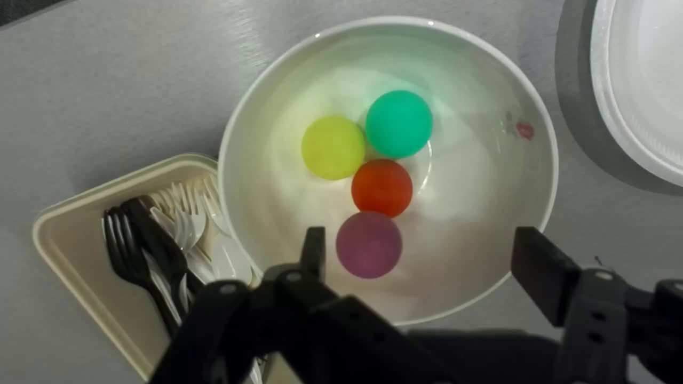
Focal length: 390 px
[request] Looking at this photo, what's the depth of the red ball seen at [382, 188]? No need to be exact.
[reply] 24cm
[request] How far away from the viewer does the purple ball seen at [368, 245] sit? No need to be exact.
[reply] 22cm
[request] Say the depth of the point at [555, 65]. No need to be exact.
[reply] 25cm
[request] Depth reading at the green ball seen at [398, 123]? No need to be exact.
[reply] 23cm
